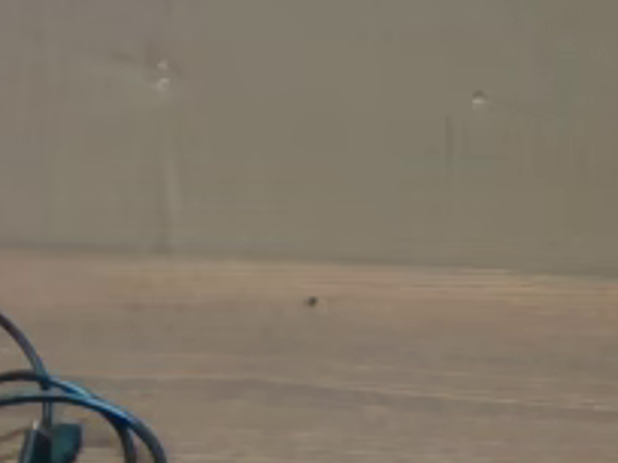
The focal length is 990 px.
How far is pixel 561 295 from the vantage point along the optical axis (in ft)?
1.923

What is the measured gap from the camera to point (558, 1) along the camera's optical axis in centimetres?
56.2

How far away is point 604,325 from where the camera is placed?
1.804 feet

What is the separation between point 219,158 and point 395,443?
0.252 meters

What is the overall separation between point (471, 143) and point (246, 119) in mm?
138

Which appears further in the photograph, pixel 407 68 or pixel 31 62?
pixel 31 62

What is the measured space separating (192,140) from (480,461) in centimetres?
29.5

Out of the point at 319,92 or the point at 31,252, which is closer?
the point at 319,92

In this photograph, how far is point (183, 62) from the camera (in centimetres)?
61.7

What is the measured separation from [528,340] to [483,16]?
0.627 feet

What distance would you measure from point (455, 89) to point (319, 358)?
0.610ft

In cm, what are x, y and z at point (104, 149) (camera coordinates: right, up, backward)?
(-12.2, 5.0, -64.6)

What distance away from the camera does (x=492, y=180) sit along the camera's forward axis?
23.85 inches

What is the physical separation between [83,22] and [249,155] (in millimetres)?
122

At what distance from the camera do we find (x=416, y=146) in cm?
60.8

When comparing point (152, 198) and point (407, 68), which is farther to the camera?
point (152, 198)

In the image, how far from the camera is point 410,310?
1.884 feet

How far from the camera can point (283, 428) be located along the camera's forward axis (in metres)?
0.463

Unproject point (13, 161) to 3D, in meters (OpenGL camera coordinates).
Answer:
(-0.179, 0.042, -0.660)

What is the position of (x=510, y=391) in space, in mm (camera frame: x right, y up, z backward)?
(102, -81, -486)

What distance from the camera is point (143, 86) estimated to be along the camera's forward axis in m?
0.627
